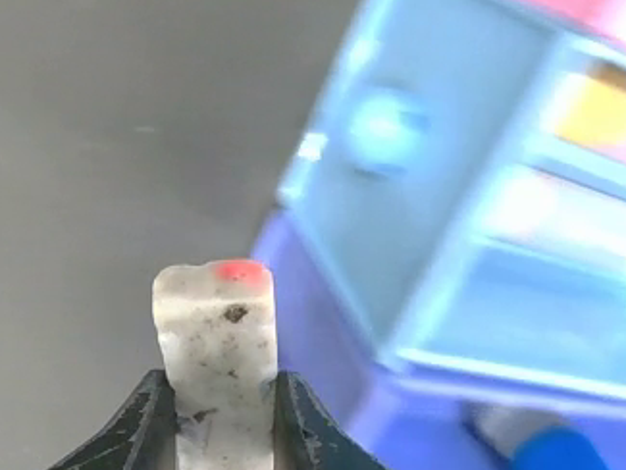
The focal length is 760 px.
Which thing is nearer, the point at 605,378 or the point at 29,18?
the point at 29,18

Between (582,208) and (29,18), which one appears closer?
(29,18)

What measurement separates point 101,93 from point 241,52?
0.04m

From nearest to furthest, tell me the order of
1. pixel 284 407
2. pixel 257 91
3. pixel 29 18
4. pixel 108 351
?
pixel 284 407
pixel 29 18
pixel 257 91
pixel 108 351

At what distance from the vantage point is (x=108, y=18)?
180 millimetres

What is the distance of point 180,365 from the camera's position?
138 millimetres

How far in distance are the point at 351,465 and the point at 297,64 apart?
12.9 cm

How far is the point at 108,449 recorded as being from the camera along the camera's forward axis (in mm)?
100

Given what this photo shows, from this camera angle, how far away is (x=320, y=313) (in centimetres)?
18.8

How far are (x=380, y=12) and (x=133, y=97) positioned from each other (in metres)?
0.07

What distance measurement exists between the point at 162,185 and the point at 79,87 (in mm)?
35

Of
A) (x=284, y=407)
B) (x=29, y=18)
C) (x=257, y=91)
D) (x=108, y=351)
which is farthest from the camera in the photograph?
(x=108, y=351)

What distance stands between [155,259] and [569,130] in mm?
123

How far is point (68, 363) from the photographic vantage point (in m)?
0.22

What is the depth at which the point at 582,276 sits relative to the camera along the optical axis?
0.26 m

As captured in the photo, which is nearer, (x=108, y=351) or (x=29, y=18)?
(x=29, y=18)

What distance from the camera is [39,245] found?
7.95 inches

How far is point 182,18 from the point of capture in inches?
7.33

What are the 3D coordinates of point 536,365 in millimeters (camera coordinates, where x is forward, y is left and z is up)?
(190, -55, -32)

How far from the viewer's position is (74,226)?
0.664 feet

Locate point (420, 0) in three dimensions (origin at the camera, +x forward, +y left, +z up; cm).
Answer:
(18.4, -2.5, 5.5)

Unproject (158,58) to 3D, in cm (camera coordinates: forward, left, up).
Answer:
(18.9, 3.9, 4.4)

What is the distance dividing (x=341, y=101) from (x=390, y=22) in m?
0.02
